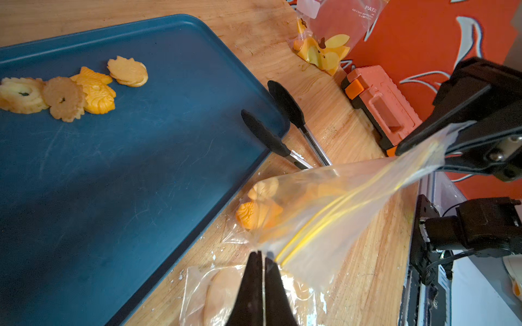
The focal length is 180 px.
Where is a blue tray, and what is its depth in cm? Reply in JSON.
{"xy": [118, 184], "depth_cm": 19.2}
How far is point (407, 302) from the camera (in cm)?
32.2
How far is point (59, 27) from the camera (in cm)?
23.0
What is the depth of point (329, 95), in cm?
46.3
